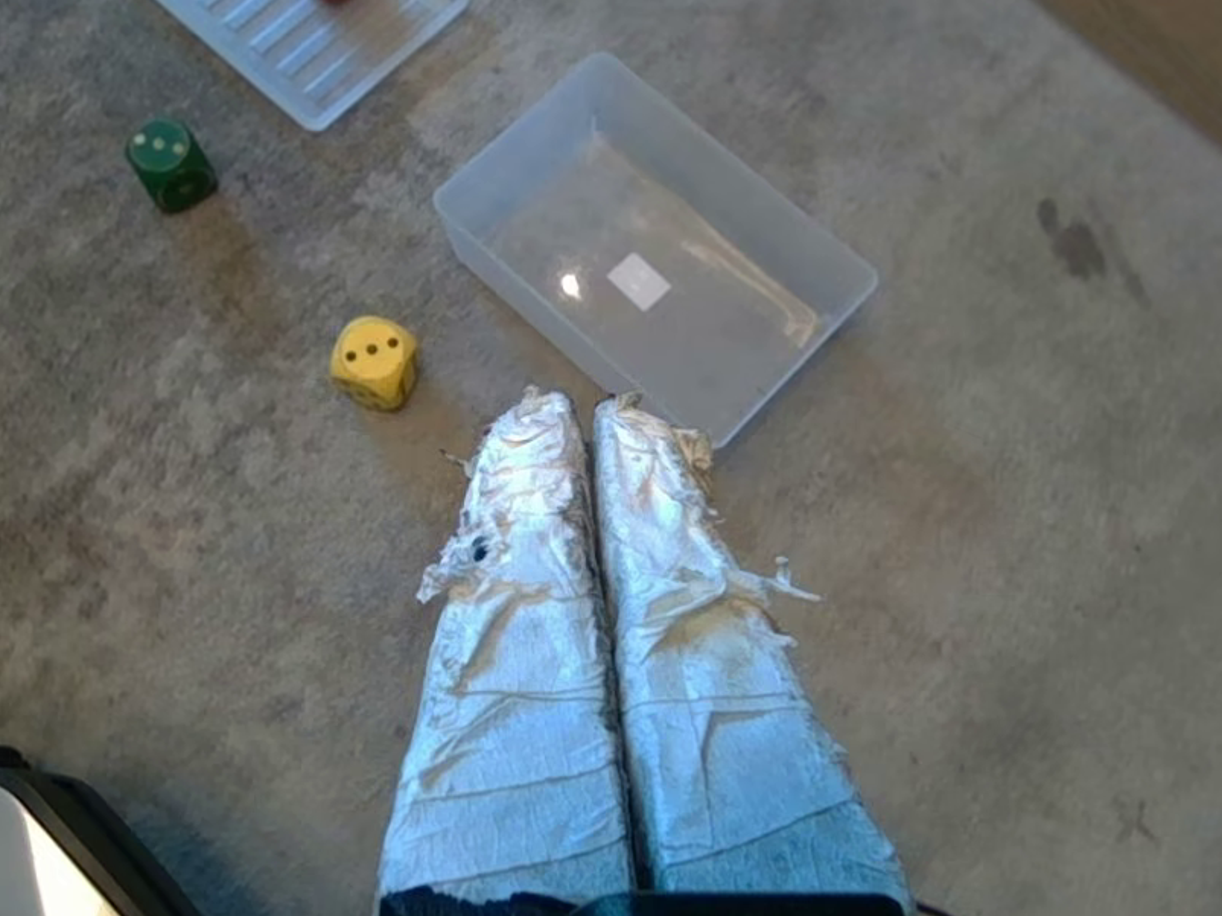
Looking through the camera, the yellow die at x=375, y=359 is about 67.0 cm away.
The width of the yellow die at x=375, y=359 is 6.2 cm.
